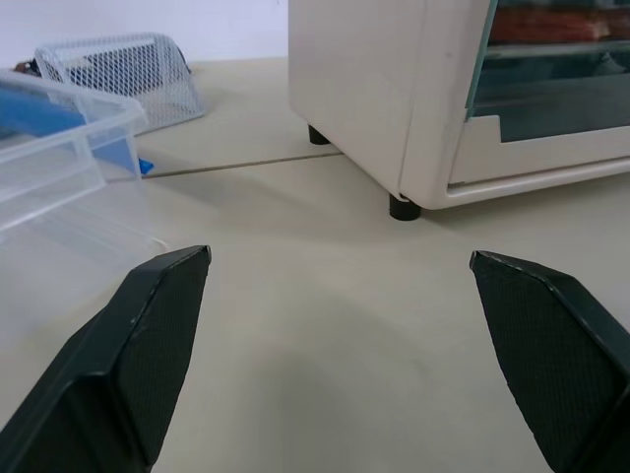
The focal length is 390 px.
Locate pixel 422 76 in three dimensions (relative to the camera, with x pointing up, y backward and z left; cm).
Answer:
(7.5, -17.9, -5.0)

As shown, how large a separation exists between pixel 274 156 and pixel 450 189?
0.496 ft

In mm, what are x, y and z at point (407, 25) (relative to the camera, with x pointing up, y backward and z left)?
(100, -180, -43)

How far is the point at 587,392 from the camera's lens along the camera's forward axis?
6.2 centimetres

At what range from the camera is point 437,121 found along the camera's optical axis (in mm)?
178

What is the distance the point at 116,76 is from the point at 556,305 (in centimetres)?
39.4

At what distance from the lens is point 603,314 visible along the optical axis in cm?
6.6

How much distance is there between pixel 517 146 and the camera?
0.20 m

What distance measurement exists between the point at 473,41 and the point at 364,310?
119 millimetres

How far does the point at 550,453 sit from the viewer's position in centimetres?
6.8

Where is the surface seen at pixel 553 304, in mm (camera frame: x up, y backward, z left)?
(-12, -71, -44)

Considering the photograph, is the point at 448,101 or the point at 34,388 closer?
the point at 34,388

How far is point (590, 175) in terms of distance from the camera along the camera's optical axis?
226 millimetres

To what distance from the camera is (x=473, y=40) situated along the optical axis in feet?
0.52

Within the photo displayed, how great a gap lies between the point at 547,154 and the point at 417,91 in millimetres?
86

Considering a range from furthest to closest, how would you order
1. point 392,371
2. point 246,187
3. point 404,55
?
point 246,187 → point 404,55 → point 392,371

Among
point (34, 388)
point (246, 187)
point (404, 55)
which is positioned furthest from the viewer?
point (246, 187)

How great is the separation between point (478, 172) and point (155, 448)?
0.19 metres

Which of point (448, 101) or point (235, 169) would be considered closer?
point (448, 101)

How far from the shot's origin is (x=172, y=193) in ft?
0.83

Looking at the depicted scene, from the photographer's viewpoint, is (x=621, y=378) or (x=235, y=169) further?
(x=235, y=169)

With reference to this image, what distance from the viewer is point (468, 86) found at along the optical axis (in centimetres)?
16.9

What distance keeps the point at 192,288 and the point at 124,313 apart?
0.077ft
